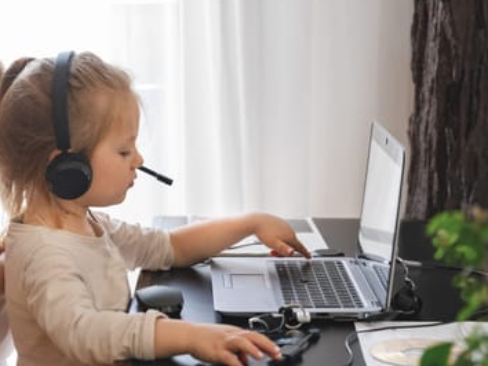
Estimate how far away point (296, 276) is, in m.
2.179
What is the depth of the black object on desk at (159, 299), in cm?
203.7
